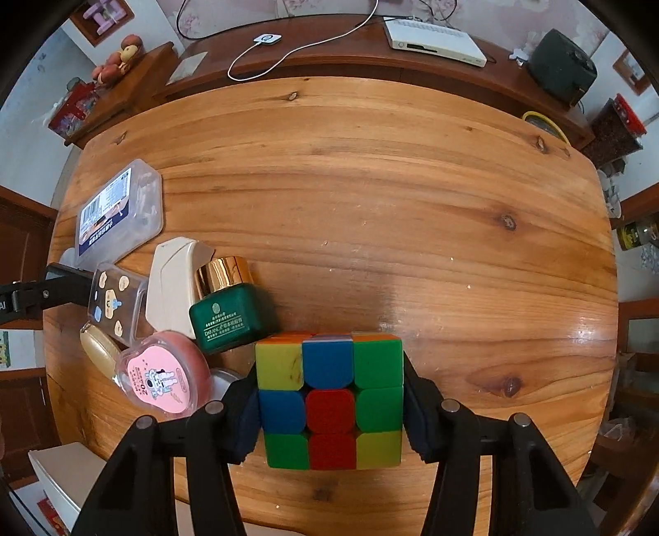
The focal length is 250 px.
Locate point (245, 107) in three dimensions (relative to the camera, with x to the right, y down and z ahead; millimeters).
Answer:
(-72, -150, 158)

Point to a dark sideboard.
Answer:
(350, 54)

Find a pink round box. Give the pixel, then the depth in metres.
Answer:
[163, 377], 0.102 metres

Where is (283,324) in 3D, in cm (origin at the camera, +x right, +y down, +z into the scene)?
(-2.9, 1.9, 14.2)

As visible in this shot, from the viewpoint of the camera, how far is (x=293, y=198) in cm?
14.9

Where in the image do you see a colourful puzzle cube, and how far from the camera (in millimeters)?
[331, 398], 84 millimeters

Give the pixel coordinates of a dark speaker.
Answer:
[562, 66]

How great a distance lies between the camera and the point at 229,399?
80 millimetres

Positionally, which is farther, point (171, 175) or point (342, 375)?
point (171, 175)

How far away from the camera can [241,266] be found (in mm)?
120

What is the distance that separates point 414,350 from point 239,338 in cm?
9.5

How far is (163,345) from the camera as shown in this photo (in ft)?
0.34

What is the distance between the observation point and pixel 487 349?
0.444 ft

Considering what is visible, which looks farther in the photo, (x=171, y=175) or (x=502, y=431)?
(x=171, y=175)

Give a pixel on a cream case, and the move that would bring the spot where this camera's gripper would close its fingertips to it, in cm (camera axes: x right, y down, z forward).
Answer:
(173, 284), offset (-9.0, -4.0, -0.8)

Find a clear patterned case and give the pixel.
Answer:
[115, 305]

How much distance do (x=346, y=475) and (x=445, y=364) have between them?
0.09m

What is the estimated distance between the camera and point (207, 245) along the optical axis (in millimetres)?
148

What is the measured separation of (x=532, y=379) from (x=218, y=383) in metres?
0.20

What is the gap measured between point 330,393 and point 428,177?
0.14 m

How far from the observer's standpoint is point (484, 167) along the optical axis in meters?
0.15

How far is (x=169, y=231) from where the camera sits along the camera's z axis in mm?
151
